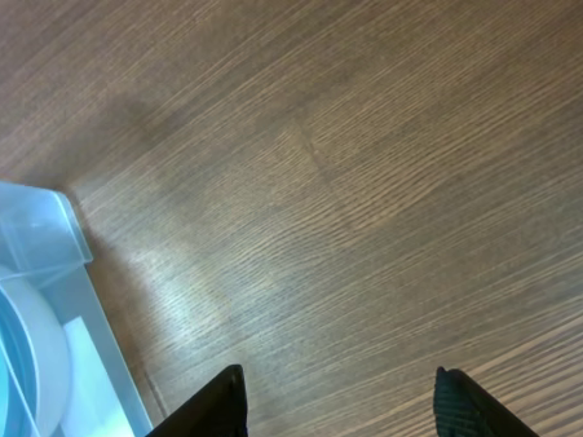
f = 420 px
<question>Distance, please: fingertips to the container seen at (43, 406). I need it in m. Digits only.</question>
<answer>0.321</answer>
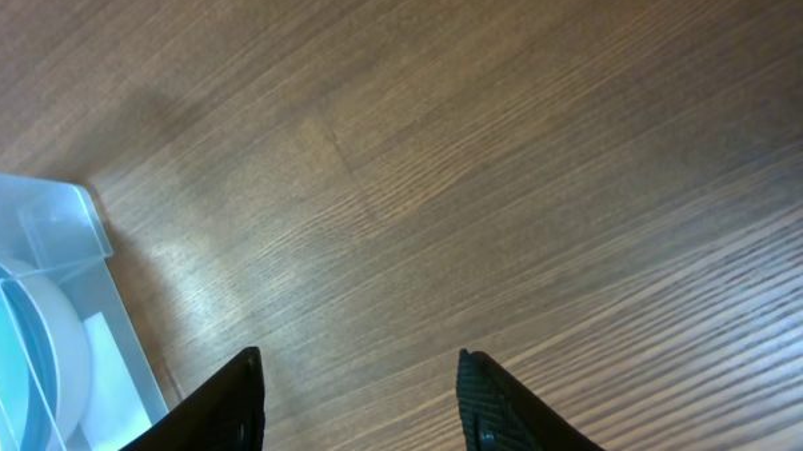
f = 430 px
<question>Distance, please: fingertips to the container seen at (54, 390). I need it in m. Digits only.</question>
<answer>0.316</answer>
